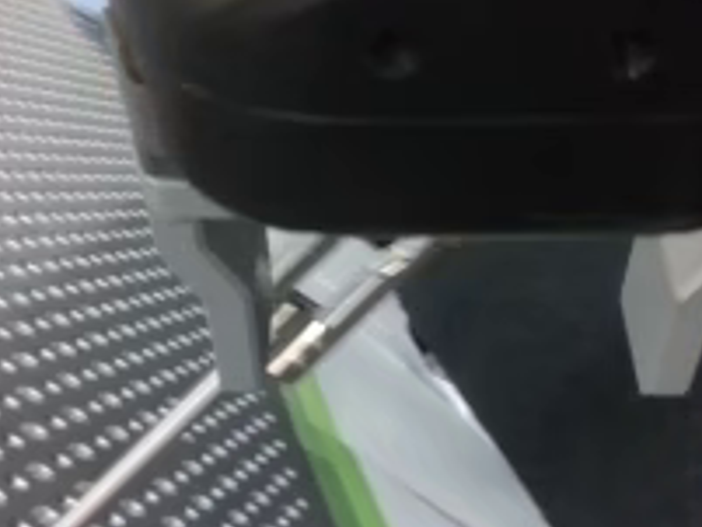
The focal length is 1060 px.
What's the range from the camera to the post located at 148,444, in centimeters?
Its depth is about 28.3 cm.
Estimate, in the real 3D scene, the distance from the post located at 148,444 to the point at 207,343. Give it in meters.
approx 0.265 m
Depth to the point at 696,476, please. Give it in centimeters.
Somewhere near 80.1 cm.
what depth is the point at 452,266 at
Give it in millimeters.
The camera is 1030 mm from the point at 452,266.
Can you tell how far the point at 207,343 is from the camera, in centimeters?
Looks like 54.7 cm.
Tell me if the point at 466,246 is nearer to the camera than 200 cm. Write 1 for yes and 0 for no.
1
